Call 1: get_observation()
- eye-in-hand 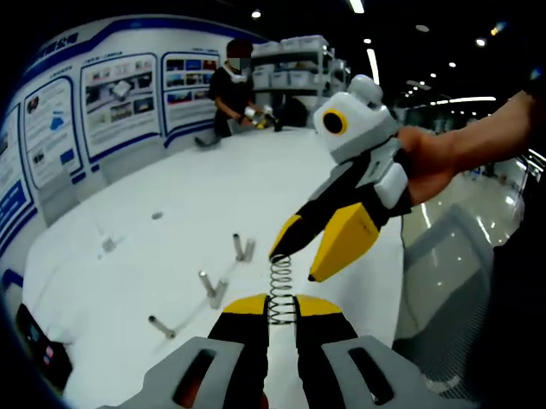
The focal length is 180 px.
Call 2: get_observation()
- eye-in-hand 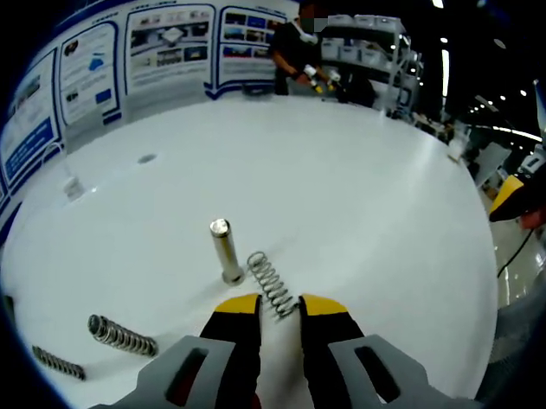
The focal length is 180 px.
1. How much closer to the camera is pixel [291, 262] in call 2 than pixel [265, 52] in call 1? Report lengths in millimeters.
1757 millimeters
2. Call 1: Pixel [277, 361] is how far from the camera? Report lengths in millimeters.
169 millimeters
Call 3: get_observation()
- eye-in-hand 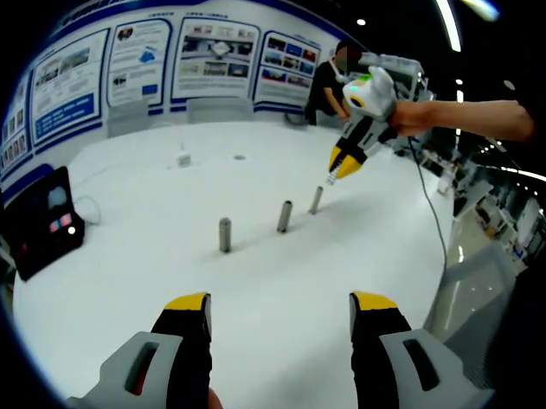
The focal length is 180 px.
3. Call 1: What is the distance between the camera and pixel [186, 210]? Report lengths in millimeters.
466 millimeters
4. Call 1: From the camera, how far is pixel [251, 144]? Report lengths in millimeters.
1092 millimeters
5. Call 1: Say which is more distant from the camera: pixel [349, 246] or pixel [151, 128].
Pixel [151, 128]
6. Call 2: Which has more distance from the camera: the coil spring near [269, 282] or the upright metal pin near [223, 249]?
The coil spring
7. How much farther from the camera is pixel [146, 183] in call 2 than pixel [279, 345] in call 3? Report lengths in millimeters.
69 millimeters
